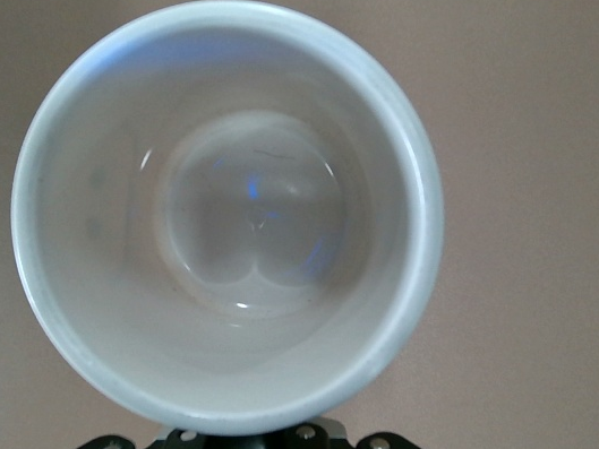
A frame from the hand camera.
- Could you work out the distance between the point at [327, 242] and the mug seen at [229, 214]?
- about 0.042 m
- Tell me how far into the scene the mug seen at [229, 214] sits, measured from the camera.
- about 0.179 m
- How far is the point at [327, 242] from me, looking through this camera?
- about 0.180 m
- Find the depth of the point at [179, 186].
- about 0.176 m
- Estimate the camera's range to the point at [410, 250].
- about 0.098 m
